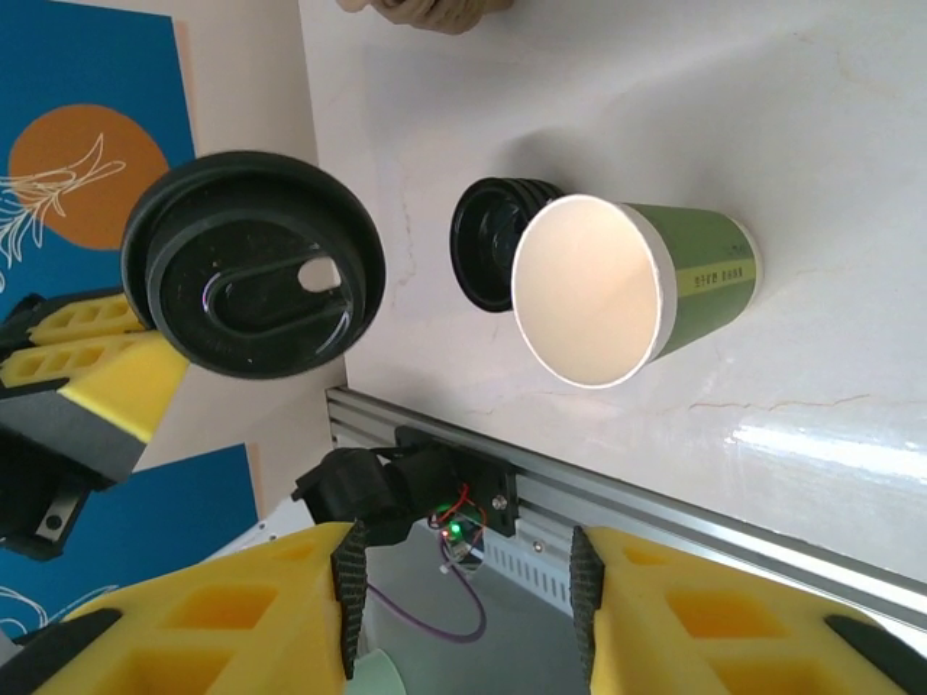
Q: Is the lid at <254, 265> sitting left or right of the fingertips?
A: Left
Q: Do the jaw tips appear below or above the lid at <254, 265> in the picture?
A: Below
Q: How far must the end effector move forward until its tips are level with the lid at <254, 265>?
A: 0.108 metres
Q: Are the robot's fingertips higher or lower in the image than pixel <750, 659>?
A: Higher
